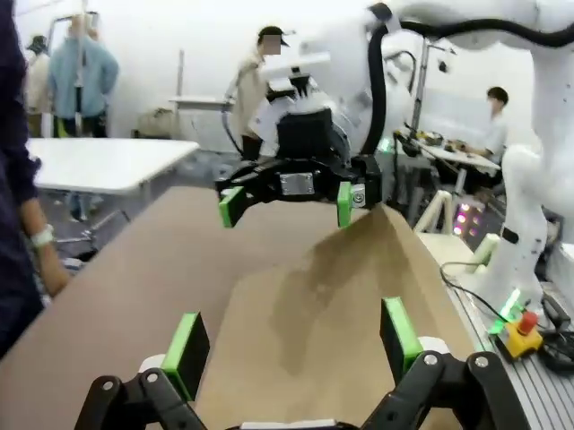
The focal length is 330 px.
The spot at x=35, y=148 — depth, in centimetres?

~108 cm

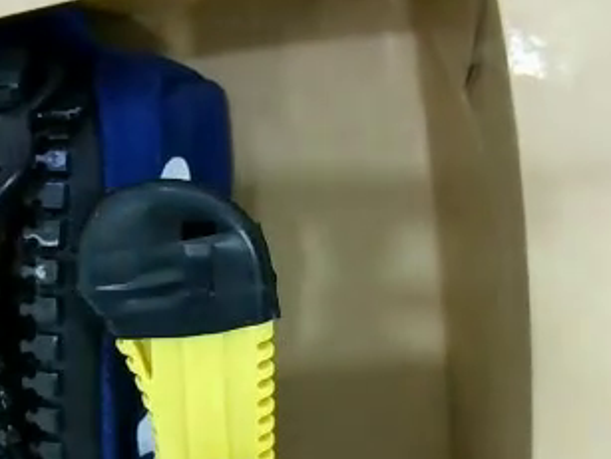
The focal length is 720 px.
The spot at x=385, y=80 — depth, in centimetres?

~24 cm

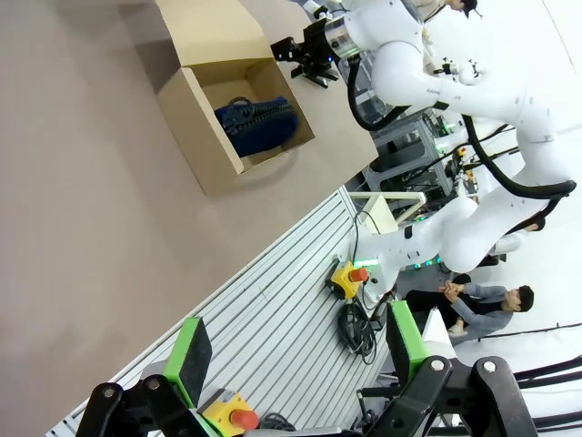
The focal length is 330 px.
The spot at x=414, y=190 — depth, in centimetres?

~259 cm

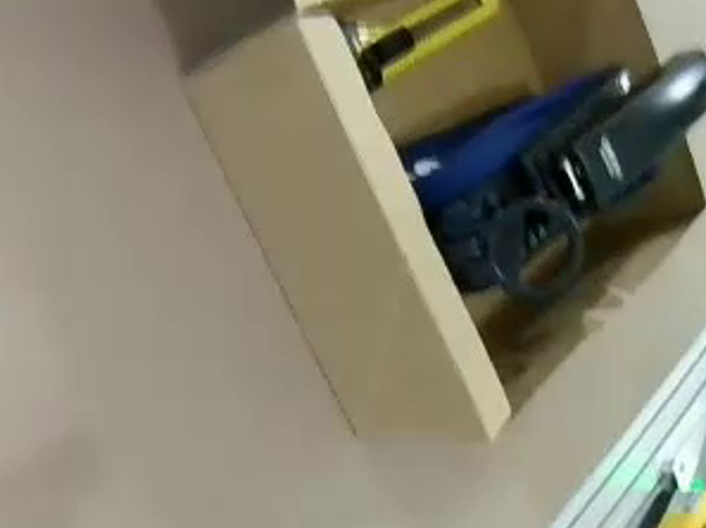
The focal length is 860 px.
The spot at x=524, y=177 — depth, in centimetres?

~35 cm

